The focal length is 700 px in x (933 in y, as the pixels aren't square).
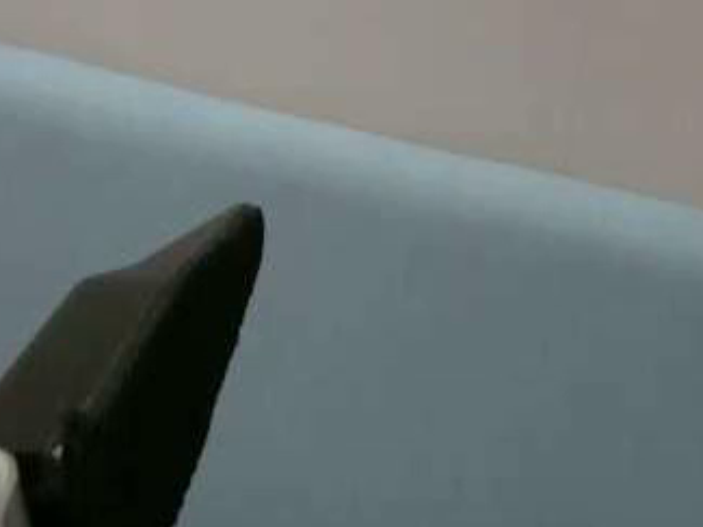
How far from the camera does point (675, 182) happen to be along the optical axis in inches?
28.89

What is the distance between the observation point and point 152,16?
2.658 ft

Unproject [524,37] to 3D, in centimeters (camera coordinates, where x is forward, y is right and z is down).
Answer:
(74.3, 18.9, -18.5)

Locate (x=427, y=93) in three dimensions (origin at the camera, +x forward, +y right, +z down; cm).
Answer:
(77.5, 8.6, -14.1)

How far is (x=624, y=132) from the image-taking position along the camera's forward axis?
2.417 ft

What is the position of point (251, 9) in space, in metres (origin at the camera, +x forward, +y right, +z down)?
(0.788, -0.104, -0.207)

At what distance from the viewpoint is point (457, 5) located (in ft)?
2.465

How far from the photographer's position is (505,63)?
0.753 meters

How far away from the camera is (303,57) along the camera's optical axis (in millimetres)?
791

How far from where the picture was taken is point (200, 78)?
0.815m

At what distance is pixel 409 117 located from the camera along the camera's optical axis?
30.79 inches

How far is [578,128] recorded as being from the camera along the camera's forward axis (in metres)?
0.748
